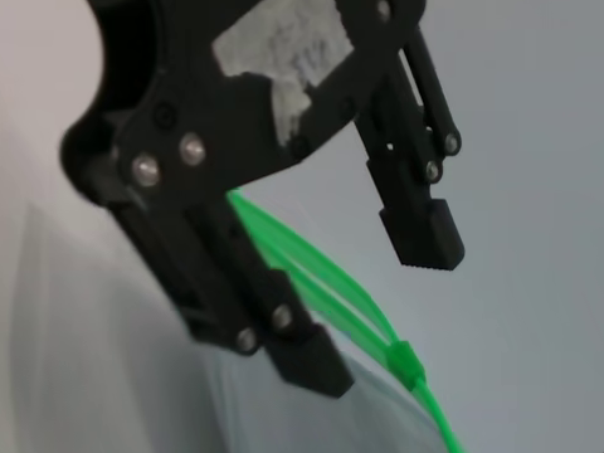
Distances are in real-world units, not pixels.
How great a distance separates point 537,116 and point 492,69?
0.147 ft

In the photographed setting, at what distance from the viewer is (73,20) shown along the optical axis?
45.5 cm

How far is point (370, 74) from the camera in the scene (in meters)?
0.116

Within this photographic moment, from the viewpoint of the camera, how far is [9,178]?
384 millimetres

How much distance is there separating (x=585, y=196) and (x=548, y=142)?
41mm

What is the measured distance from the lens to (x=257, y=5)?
0.100 m

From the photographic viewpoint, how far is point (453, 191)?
0.469 metres

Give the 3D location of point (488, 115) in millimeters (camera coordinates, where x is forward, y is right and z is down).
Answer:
(471, 116, -69)

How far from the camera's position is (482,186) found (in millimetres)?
461

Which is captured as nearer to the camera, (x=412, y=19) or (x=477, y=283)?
(x=412, y=19)

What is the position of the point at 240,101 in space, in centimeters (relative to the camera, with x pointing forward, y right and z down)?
(10.1, -0.8, -1.6)

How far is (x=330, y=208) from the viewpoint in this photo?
1.644 feet

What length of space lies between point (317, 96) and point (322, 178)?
1.305ft

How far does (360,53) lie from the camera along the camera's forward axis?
0.114 meters

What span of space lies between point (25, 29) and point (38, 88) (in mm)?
34

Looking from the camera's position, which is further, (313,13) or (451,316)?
(451,316)

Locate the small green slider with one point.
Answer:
[403,363]
